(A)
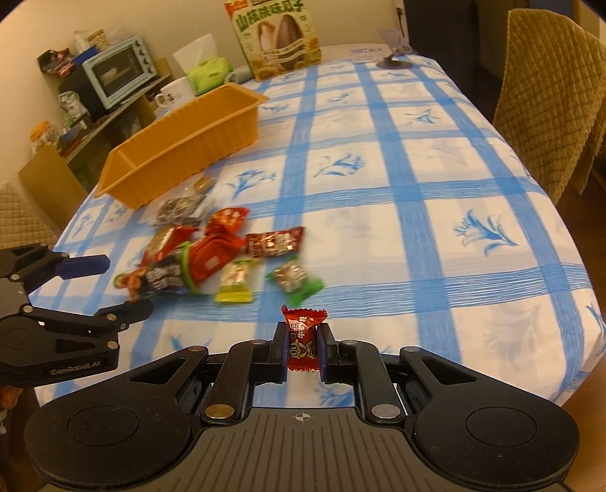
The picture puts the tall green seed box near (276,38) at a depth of 53.3 cm.
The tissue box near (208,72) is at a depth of 67.3 cm.
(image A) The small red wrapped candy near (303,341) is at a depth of 13.4 cm.
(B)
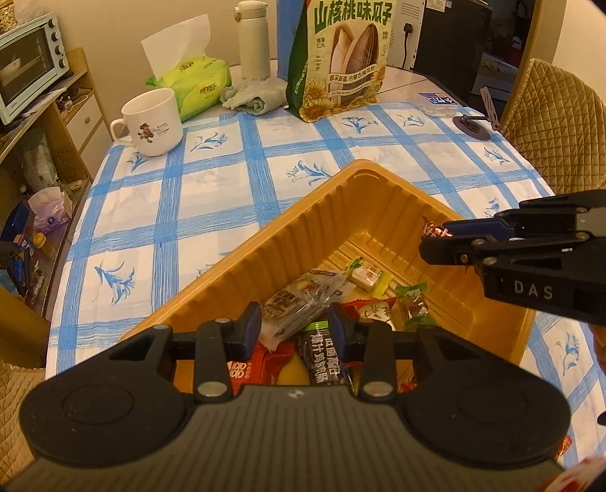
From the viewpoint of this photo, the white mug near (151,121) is 32.6 cm away.
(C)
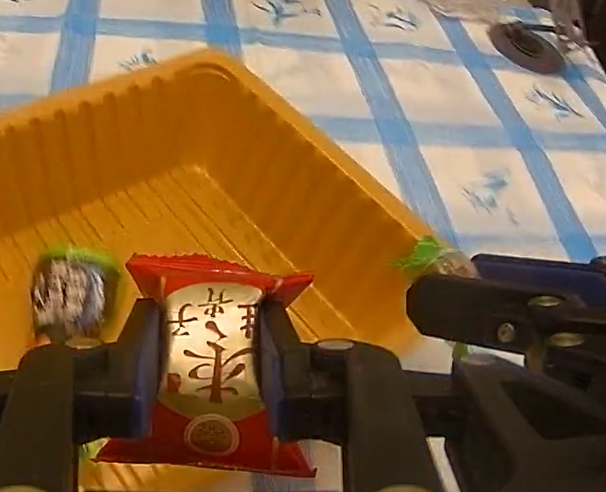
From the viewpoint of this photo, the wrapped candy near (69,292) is 30.0 cm away.
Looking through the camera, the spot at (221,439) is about 14.0 cm away.
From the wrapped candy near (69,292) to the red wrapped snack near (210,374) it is 18.5 cm.
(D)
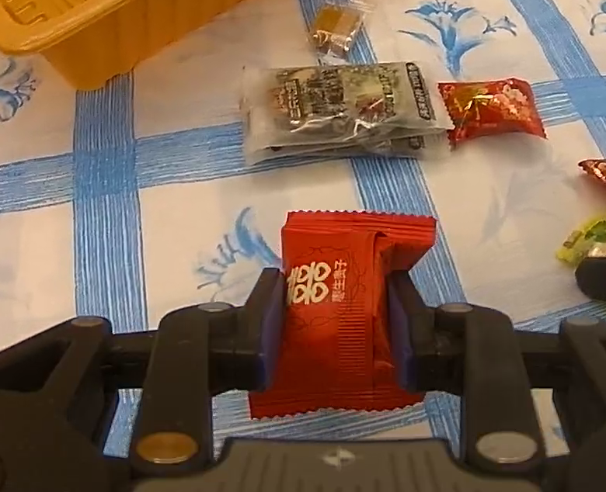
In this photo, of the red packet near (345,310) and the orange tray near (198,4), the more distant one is the orange tray.
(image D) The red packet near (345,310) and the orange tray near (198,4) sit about 17.9 cm from each other.
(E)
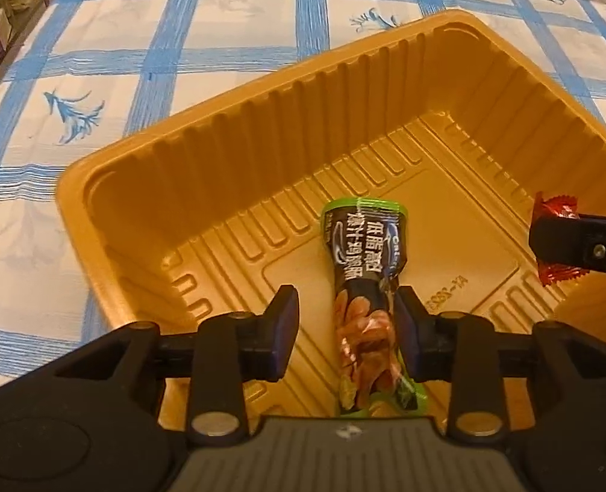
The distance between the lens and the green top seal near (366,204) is 23.0 cm.
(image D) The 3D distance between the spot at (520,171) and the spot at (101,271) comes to 18.0 cm.
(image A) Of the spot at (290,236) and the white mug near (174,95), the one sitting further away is the white mug near (174,95).
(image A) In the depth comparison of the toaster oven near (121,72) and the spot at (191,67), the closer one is the spot at (191,67).
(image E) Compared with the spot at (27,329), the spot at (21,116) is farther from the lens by 6.6 cm.
